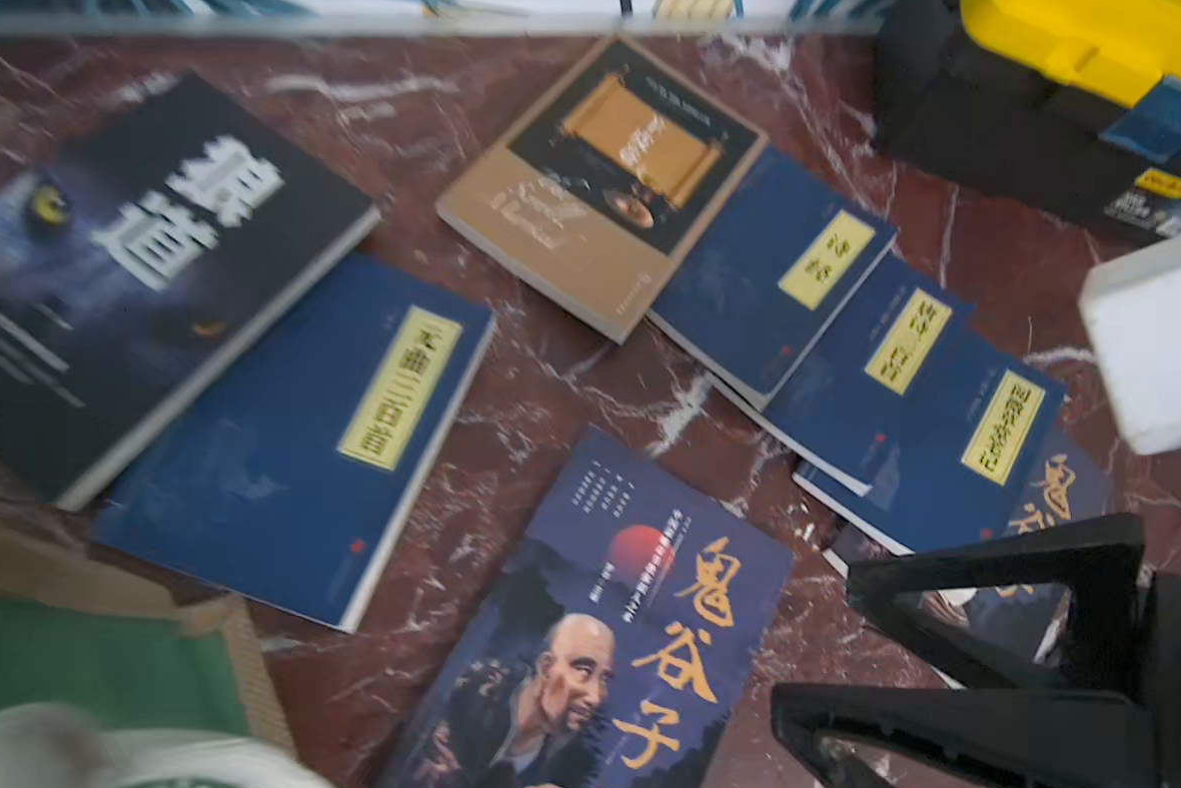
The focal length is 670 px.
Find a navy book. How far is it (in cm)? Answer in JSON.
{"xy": [592, 676], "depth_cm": 36.3}
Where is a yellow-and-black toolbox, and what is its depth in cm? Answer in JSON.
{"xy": [1126, 71], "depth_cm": 46.6}
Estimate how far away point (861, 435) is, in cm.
45.1
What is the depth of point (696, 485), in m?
0.43
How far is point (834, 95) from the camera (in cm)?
59.4
